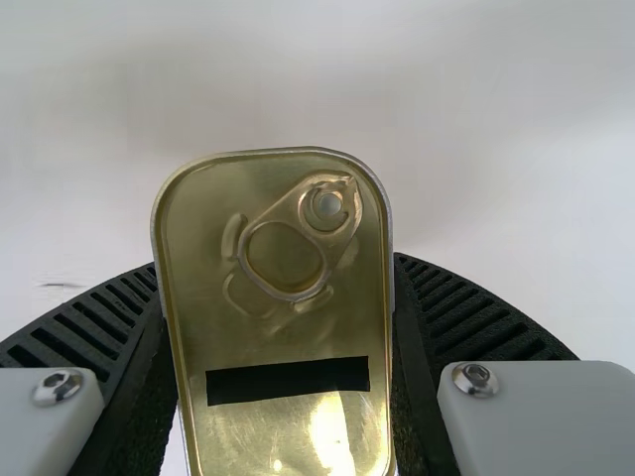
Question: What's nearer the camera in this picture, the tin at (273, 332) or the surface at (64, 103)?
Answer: tin at (273, 332)

